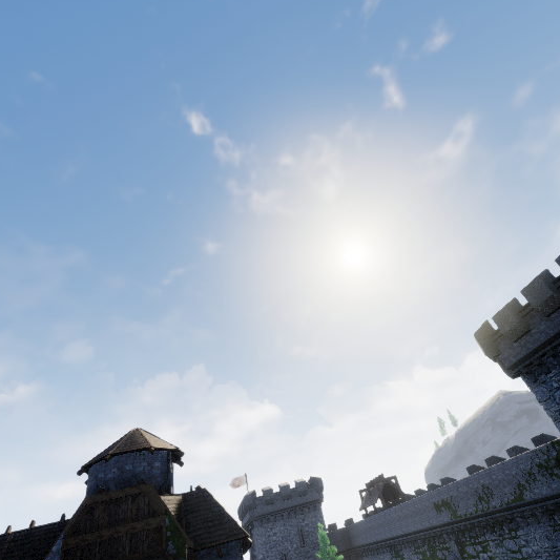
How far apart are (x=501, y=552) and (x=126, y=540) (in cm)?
2692

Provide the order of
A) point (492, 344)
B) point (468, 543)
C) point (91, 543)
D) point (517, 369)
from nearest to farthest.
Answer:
1. point (91, 543)
2. point (517, 369)
3. point (492, 344)
4. point (468, 543)

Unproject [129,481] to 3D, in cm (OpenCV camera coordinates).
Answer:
(-901, 1221, 2074)

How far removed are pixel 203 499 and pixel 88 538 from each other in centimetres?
686

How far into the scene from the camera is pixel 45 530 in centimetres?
1956

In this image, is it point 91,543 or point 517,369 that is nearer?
point 91,543

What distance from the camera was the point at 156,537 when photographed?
54.9 ft

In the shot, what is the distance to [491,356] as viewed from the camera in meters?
20.8

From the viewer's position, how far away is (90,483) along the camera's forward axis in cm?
2130

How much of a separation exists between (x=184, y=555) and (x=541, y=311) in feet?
71.9

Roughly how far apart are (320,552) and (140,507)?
105ft

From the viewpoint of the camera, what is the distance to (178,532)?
666 inches

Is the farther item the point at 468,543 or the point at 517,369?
the point at 468,543

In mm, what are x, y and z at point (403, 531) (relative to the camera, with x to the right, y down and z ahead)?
(13564, 27277, 35990)

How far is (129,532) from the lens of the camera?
54.6 feet

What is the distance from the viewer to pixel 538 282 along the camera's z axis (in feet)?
57.1

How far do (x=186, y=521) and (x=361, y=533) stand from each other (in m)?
36.3

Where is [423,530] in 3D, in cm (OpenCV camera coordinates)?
(1436, 2479, 3276)

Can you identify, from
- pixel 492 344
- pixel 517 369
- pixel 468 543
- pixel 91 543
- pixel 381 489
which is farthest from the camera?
pixel 381 489

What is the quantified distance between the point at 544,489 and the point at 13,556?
1229 inches

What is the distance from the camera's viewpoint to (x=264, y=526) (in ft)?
153

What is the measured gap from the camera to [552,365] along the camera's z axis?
17.8m

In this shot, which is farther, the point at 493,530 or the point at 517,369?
the point at 493,530
